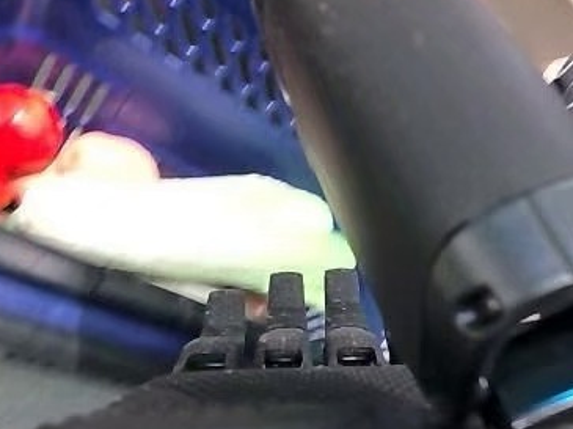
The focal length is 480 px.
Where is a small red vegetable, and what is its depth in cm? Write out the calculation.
Pixel: (14, 123)
Edges: (4, 85), (26, 173)
Apparent size = √((26 − 4)² + (173 − 85)²) = 91 px
Real size ≈ 7.5 cm
Distance = focal length × real size / apparent size = 480 × 7.5 / 91 = 39.6 cm
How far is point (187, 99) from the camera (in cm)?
44.5
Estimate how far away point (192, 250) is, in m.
0.449
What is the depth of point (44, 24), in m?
0.377
